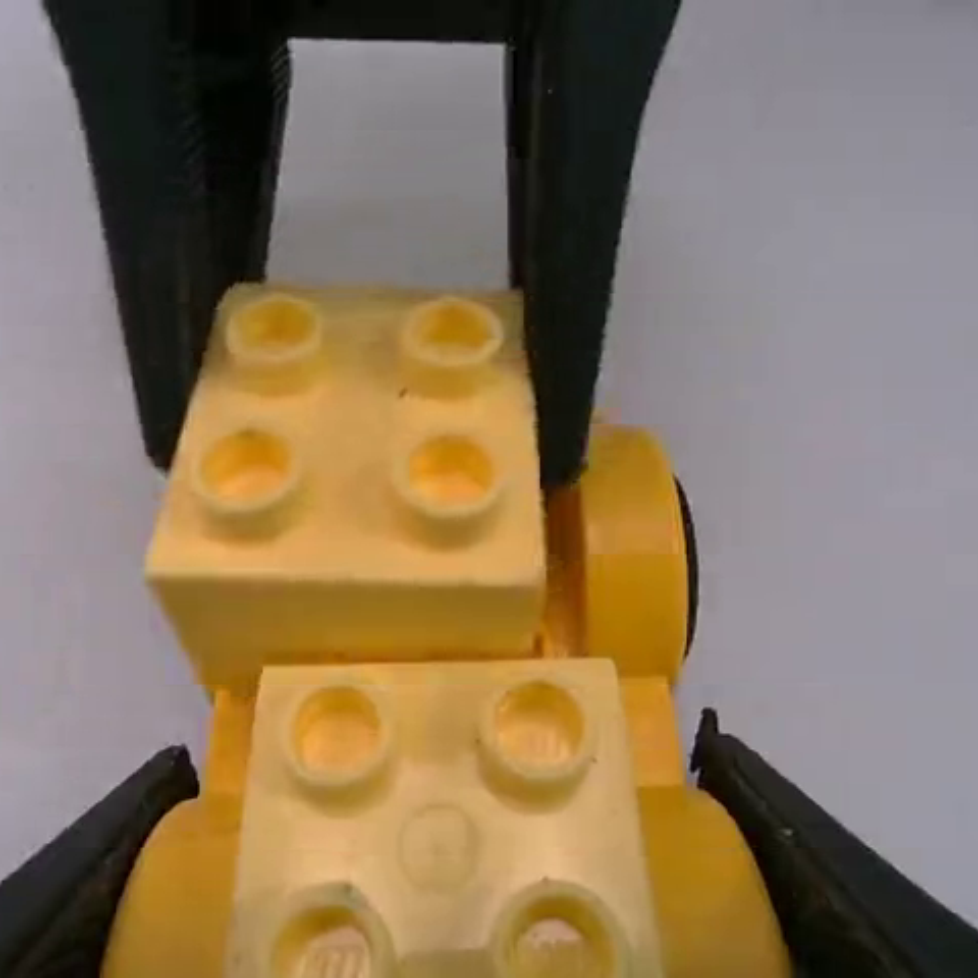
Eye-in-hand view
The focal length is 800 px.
**gripper to the yellow block near (351, 514) move?? left right up down fwd back
Answer in m. Answer in a sentence.**
In the end effector's own frame, reaching the yellow block near (351, 514) takes a move of 0.008 metres left, 0.041 metres up and 0.009 metres back.

